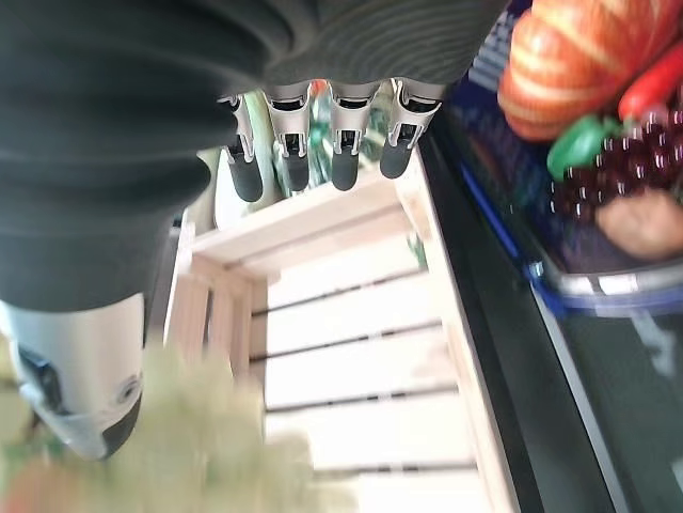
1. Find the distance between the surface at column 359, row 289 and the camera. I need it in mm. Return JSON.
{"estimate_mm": 517}
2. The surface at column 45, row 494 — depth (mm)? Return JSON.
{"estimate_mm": 106}
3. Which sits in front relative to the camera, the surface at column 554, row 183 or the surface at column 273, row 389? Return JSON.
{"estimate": "surface at column 554, row 183"}
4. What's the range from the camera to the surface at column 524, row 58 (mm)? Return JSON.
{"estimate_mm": 420}
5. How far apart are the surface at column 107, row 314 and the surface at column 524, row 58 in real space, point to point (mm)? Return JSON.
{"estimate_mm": 534}
